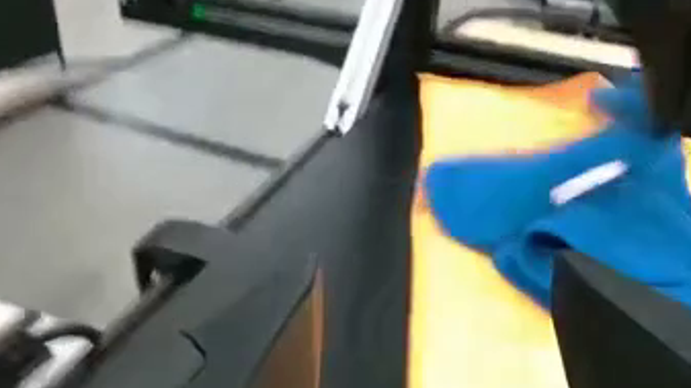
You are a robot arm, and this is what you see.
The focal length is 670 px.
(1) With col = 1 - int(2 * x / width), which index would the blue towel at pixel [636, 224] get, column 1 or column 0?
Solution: Column 0.
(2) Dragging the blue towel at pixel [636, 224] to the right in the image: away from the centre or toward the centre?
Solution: Away from the centre.
